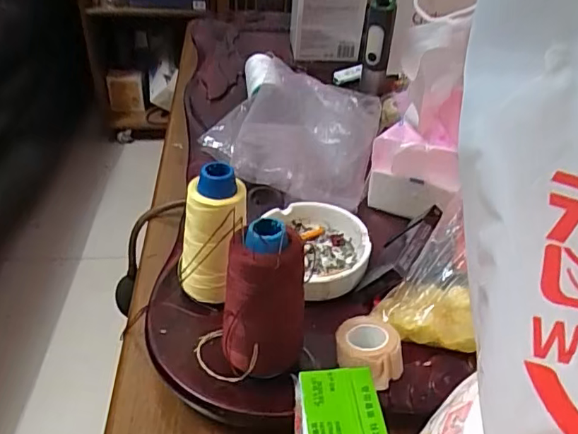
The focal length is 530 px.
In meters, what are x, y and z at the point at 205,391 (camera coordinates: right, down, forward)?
(-0.057, 0.118, 0.362)

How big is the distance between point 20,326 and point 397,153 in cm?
107.3

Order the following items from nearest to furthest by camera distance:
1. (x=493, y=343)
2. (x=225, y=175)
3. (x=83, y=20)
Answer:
(x=493, y=343), (x=225, y=175), (x=83, y=20)

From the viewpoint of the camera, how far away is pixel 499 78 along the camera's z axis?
7.47 inches

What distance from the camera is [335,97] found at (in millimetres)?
625

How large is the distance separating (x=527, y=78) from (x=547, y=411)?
11.9 centimetres

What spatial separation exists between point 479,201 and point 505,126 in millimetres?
28

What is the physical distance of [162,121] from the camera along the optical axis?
1.444 meters

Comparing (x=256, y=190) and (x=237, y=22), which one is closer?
(x=256, y=190)

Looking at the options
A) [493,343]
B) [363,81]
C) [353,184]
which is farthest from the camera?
[363,81]

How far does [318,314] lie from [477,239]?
0.249 meters

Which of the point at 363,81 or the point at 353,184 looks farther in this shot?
the point at 363,81

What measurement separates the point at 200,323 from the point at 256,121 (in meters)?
0.247

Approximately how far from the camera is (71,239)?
122.4 centimetres

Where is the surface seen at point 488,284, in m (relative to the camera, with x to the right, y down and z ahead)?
(0.073, 0.025, 0.195)

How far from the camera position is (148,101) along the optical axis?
1.519 m

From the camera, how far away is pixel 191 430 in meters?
0.388

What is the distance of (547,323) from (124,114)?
1476 millimetres

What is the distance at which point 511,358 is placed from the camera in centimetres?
19.0

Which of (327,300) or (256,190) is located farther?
(256,190)

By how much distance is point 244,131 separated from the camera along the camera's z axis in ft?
1.849

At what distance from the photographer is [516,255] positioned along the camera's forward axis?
0.185 m

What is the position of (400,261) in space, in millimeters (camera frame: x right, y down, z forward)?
(87, 35, 417)
